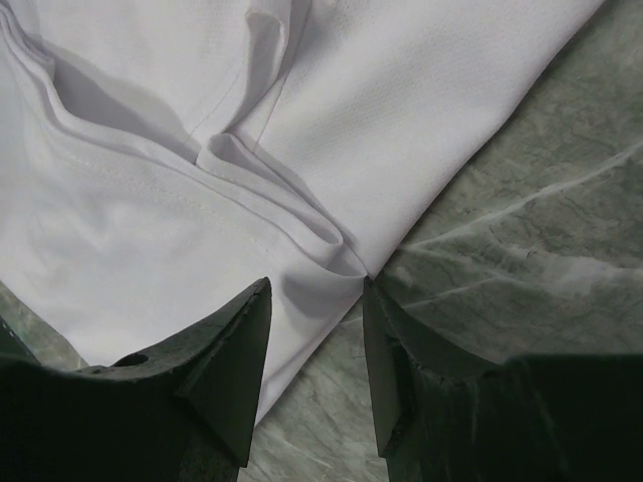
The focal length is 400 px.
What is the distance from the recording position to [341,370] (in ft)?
0.604

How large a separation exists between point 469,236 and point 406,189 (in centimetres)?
2.6

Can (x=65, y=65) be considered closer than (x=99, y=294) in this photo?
Yes

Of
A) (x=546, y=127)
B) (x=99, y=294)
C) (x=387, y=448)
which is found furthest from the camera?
(x=99, y=294)

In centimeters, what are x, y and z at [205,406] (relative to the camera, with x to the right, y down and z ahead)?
(-2.3, 3.1, 7.3)

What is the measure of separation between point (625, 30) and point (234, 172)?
124 mm

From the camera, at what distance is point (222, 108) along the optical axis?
0.495 feet

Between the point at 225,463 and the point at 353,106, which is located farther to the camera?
the point at 353,106

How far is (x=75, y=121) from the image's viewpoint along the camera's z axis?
168 millimetres

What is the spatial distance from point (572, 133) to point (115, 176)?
172 mm

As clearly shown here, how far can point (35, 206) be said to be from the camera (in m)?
0.227

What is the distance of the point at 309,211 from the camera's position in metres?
0.147

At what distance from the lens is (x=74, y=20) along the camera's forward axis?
0.562 feet

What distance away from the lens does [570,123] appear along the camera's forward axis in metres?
0.105

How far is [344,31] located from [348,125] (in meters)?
0.028

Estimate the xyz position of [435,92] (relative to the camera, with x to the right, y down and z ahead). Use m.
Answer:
(0.031, -0.043, 0.115)

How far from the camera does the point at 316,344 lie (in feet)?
0.572
